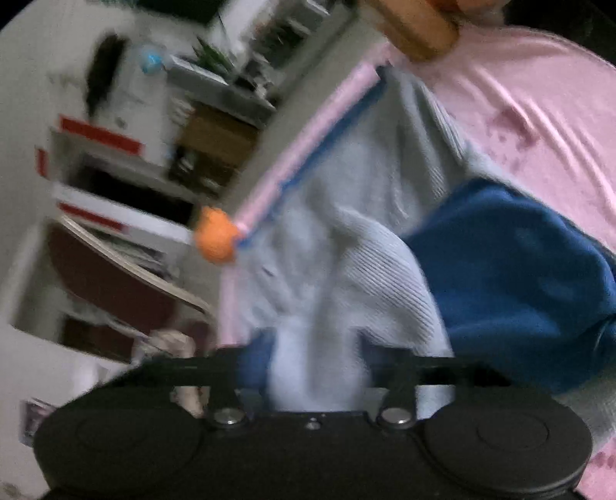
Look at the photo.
I want to know how far the spot at (x=252, y=262) is from the camera. Answer in centimetres. Answer: 49 centimeters
Determine whether the spot at (x=222, y=112) or the spot at (x=362, y=125) is closer to the camera. Answer: the spot at (x=362, y=125)
Can you tell how far the spot at (x=410, y=432) is from the camera? Answer in centimetres. Answer: 5 centimeters
Depth of the spot at (x=133, y=63) from the viewer? Answer in centimetres. Answer: 151 centimeters
How far is the spot at (x=197, y=146) from me, looking through this camera? Answer in centimetres. Answer: 207 centimeters
Any idea how far the spot at (x=197, y=146) is from the spot at (x=362, y=125)? Answer in centimetres. Answer: 217 centimeters
Tell me the distance from the viewpoint to the spot at (x=186, y=53). Answer in centimetres. Answer: 164 centimeters
How far does the spot at (x=186, y=53) sit from the spot at (x=222, y=112)? Answer in centimetres. Answer: 63 centimeters
